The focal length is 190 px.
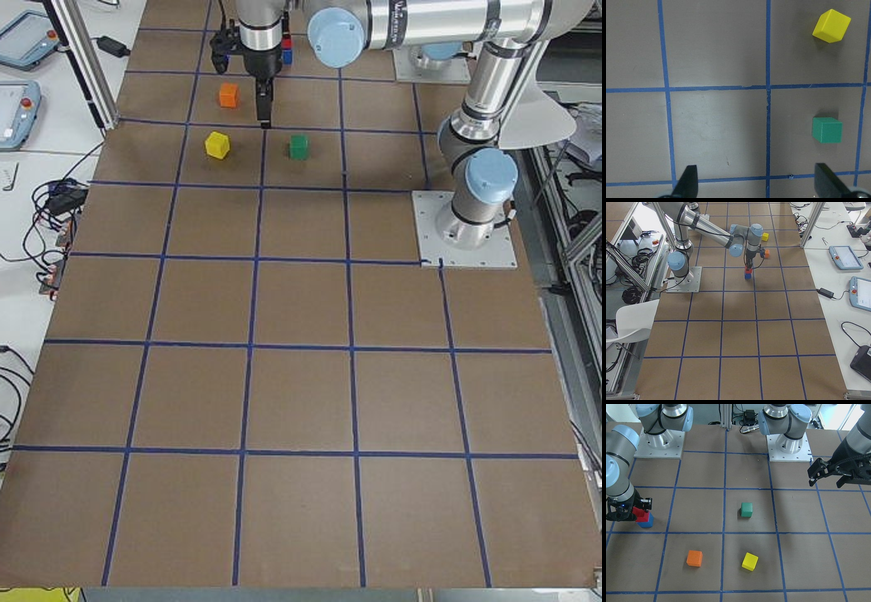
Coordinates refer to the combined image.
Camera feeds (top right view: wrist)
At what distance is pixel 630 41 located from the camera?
43.2 centimetres

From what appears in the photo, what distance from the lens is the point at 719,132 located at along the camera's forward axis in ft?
1.57

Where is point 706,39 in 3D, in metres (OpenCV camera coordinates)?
(-0.078, -0.136, 0.440)

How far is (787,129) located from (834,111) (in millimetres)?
128

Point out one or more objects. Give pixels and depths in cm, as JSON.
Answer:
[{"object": "green cube", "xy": [827, 130], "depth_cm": 43.9}]

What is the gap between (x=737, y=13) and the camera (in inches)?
17.10

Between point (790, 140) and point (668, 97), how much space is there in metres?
0.32

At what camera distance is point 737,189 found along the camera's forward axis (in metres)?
0.51

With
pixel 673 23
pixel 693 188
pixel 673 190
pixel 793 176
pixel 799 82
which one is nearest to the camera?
pixel 673 190

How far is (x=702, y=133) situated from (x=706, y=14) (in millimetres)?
282

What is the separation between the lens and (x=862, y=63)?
46.7 centimetres

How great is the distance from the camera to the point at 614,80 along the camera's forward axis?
444 mm

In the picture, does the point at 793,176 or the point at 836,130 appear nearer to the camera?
the point at 836,130

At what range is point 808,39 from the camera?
452mm

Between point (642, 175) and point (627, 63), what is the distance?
0.926 ft

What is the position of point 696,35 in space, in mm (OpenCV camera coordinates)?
(-99, -145, 438)

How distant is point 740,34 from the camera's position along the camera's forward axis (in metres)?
0.44

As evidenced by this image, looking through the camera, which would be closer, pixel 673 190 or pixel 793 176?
pixel 673 190
